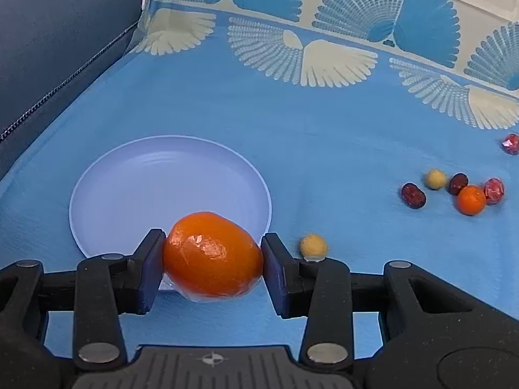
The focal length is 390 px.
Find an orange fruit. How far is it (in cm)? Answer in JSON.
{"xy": [210, 257], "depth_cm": 12.3}
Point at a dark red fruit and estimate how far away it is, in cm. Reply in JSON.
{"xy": [412, 194], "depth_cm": 40.3}
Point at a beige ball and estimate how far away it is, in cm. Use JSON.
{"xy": [314, 245], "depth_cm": 35.2}
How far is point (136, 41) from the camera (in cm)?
68.2
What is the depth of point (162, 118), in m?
0.521
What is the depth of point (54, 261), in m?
0.340
